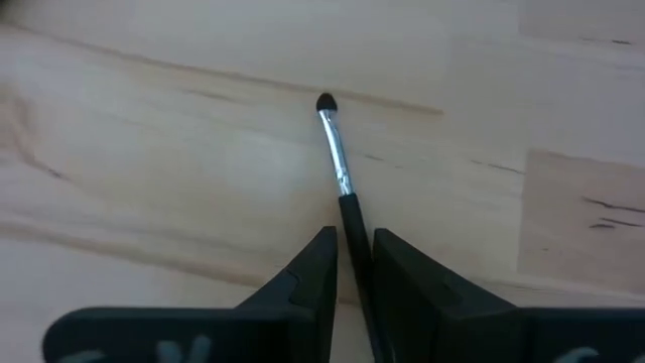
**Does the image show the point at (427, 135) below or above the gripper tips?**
Above

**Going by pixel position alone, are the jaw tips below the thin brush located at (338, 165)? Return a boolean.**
True

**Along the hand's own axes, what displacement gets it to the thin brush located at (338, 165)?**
0.6 cm to the left / 2.3 cm up / 0.7 cm forward

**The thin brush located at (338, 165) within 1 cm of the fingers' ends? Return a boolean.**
False

